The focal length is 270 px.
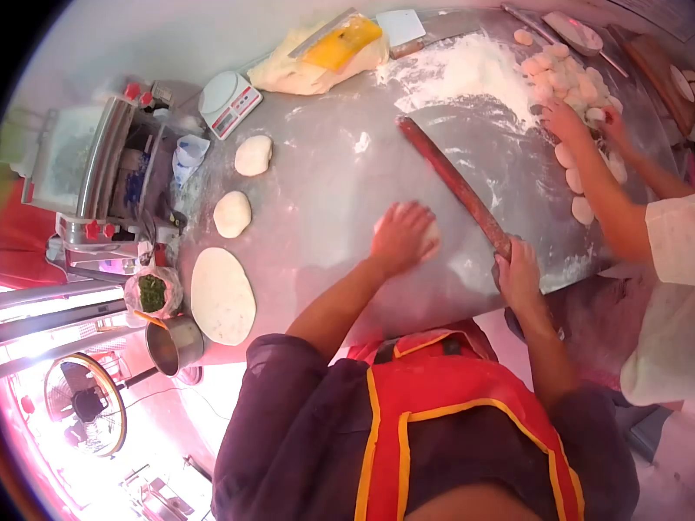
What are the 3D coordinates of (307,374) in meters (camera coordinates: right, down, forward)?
(-0.045, 0.120, 0.262)

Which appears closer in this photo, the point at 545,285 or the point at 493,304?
the point at 545,285

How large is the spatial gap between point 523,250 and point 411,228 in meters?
0.211

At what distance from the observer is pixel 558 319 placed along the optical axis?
0.518 m

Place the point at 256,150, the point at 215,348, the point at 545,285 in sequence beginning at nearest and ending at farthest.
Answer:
1. the point at 545,285
2. the point at 256,150
3. the point at 215,348

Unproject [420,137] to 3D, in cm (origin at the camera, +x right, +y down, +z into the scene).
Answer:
(13.2, -23.5, 45.3)

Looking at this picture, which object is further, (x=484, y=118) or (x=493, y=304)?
(x=493, y=304)

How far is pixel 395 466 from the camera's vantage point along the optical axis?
147 mm

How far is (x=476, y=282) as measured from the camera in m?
0.477

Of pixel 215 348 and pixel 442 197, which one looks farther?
pixel 215 348

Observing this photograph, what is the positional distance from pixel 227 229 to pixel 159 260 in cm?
27.0

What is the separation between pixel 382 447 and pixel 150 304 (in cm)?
80.1

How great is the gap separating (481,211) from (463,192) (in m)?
0.047

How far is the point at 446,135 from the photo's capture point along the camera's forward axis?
1.551ft

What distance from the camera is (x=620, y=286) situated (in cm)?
34.0

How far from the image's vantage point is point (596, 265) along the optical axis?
405 millimetres

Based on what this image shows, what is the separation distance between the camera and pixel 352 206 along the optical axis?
1.705 ft

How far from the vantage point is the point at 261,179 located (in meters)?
0.567

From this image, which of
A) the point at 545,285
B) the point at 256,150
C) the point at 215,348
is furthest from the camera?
the point at 215,348

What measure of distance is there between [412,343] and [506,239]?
0.259m

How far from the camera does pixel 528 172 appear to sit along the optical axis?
438 mm

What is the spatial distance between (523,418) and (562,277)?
16.11 inches

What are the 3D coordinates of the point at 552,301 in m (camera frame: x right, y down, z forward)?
(0.582, 0.119, 0.591)
